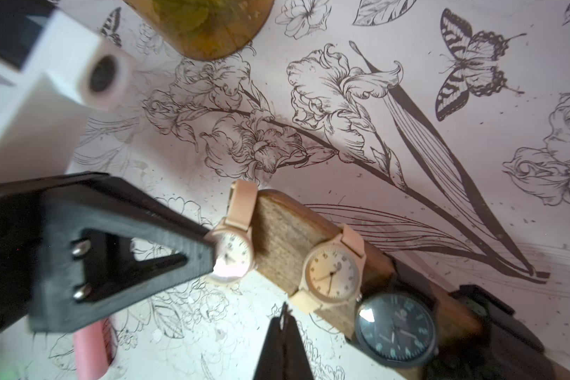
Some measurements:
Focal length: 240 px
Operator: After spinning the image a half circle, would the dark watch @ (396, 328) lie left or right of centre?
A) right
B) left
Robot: B
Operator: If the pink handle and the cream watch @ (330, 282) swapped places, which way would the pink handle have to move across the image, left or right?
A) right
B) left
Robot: A
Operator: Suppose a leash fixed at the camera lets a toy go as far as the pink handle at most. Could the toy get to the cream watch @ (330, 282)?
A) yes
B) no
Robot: A
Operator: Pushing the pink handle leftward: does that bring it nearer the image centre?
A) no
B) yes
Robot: A
